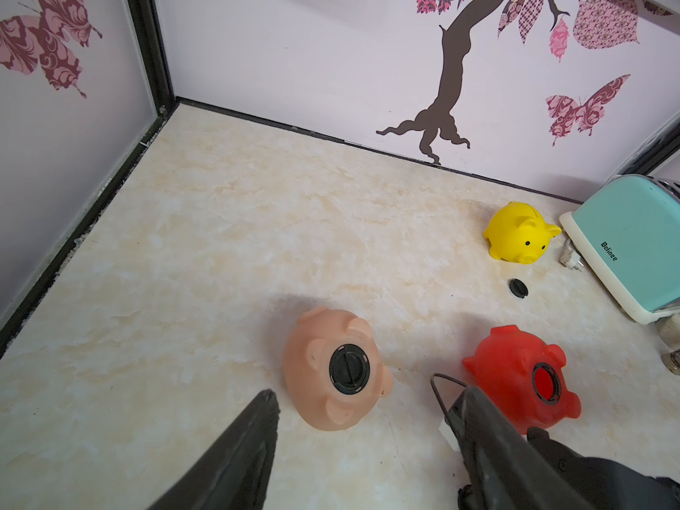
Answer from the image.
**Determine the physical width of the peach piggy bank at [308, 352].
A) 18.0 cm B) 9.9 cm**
B) 9.9 cm

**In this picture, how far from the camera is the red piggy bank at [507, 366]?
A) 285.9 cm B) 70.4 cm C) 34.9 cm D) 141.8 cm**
C) 34.9 cm

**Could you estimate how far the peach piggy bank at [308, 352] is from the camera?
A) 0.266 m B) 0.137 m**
A) 0.266 m

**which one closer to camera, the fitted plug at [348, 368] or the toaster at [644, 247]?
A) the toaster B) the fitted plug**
B) the fitted plug

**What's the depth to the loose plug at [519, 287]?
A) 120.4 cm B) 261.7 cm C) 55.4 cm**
C) 55.4 cm

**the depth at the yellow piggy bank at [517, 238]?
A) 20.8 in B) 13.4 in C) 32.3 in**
A) 20.8 in

